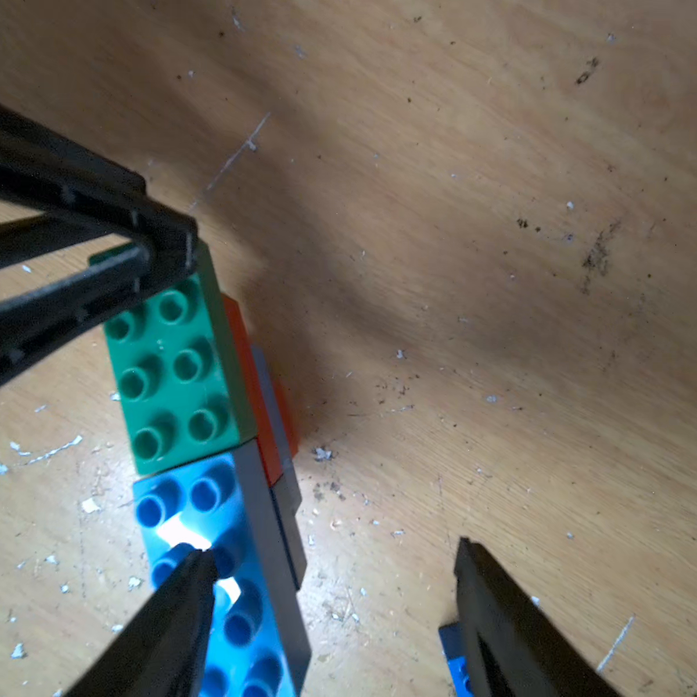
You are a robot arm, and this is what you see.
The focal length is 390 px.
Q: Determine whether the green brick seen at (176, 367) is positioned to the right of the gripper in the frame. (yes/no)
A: no
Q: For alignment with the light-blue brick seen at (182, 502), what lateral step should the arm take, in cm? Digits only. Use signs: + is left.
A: 3.9
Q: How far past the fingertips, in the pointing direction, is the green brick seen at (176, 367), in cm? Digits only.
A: 3.3
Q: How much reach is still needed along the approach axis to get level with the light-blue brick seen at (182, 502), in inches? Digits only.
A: 0.6
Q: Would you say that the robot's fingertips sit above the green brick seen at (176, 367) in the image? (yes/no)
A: no
